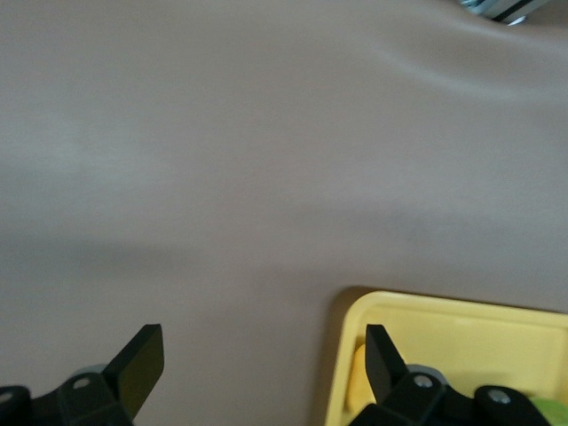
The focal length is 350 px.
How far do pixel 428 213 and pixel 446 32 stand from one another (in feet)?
0.67

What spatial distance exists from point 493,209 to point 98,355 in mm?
467

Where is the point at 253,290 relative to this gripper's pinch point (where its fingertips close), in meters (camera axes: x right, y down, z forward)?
(-0.026, 0.017, 0.206)

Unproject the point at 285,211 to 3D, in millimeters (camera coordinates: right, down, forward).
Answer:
(-1, -5, 369)

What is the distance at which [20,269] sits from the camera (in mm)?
346

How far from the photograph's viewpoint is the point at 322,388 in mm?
385

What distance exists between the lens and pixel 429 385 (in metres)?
0.10

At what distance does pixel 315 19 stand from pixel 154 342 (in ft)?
1.16

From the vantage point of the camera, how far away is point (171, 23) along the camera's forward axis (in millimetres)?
350

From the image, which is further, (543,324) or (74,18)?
(543,324)

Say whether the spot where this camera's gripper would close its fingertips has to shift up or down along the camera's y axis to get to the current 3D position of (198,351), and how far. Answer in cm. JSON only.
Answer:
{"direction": "down", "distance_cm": 8.2}

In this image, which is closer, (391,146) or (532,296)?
(391,146)

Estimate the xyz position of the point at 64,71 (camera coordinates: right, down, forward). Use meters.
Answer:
(-0.221, -0.145, 0.339)

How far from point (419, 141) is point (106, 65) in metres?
0.34

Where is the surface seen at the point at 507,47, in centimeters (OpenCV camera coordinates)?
(25.1, -19.3, 38.7)

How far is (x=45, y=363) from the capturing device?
1.158 ft

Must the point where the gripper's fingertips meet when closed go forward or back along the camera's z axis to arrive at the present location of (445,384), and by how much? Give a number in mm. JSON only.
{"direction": "back", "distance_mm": 59}

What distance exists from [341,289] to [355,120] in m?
0.19

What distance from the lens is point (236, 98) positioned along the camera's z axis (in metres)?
0.36

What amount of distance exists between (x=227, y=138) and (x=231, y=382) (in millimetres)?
264

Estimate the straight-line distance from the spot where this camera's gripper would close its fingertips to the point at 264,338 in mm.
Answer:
223

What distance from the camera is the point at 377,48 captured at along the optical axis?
372 mm

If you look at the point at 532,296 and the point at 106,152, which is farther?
the point at 532,296

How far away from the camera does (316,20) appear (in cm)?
36.4

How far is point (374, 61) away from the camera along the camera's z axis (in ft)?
1.22
